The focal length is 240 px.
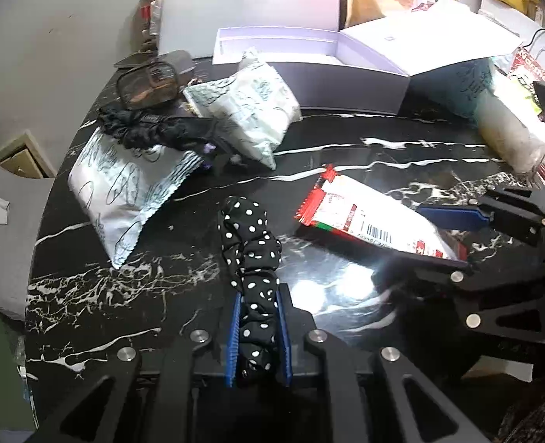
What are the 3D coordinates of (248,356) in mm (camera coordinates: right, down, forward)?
(-9, 56, 88)

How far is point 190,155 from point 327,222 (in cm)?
9.3

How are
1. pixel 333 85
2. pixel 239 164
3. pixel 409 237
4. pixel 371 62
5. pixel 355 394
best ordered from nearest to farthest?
pixel 355 394 → pixel 409 237 → pixel 239 164 → pixel 333 85 → pixel 371 62

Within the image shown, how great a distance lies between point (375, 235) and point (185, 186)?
140 mm

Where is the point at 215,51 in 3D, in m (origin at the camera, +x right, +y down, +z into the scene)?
(-0.060, -0.190, 0.214)

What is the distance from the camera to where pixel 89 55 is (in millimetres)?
388

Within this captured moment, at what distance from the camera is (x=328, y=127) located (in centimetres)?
22.7

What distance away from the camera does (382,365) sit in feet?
0.187

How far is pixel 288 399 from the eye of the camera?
0.100m

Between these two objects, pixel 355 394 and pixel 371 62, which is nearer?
pixel 355 394

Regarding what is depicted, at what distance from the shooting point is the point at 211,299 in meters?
0.129

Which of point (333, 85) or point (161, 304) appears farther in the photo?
point (333, 85)

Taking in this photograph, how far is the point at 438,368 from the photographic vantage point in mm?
104

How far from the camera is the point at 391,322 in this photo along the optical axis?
0.406ft

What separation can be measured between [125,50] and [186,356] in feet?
2.371

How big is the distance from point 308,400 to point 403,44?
1.362 ft

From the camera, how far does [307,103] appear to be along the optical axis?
23.9 centimetres

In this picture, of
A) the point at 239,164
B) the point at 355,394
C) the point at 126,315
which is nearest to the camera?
the point at 355,394

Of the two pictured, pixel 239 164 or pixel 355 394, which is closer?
pixel 355 394

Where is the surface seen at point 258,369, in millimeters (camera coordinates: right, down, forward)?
(-5, 61, 85)

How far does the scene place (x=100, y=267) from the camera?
0.436ft

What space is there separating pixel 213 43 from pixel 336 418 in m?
0.492
